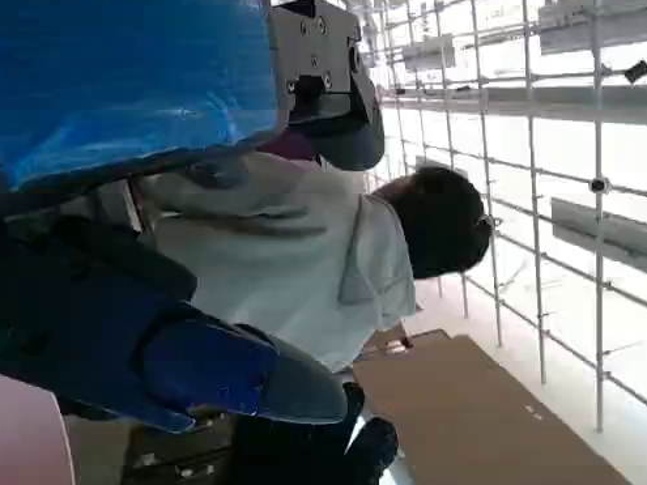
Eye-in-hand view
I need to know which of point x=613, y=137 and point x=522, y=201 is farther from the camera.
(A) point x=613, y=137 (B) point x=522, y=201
(B) point x=522, y=201
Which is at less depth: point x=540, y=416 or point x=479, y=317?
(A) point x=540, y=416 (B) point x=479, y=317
(A) point x=540, y=416
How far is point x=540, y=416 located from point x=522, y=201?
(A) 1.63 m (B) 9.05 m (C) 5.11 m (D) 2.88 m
(A) 1.63 m
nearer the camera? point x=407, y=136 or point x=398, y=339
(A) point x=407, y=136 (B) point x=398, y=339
(B) point x=398, y=339
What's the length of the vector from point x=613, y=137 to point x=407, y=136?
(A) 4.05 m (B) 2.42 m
(B) 2.42 m
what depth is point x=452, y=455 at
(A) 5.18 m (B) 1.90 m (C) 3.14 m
(C) 3.14 m
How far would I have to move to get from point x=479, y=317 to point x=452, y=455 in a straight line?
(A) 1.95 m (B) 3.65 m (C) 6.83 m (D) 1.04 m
(A) 1.95 m
